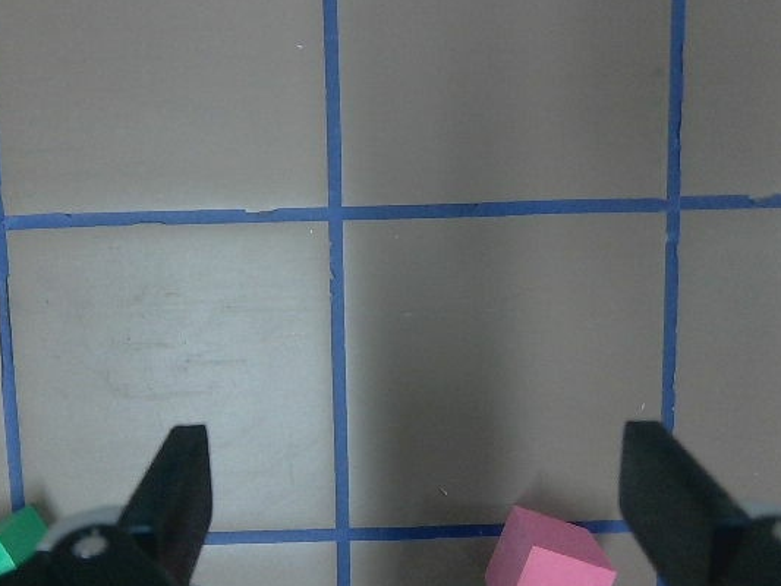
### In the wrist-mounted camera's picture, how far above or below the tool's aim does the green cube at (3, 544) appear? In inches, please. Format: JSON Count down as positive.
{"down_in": 7.9}

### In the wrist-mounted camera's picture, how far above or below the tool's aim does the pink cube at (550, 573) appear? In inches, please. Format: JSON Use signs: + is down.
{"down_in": 8.4}

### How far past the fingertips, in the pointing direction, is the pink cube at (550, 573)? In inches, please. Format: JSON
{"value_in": 9.8}

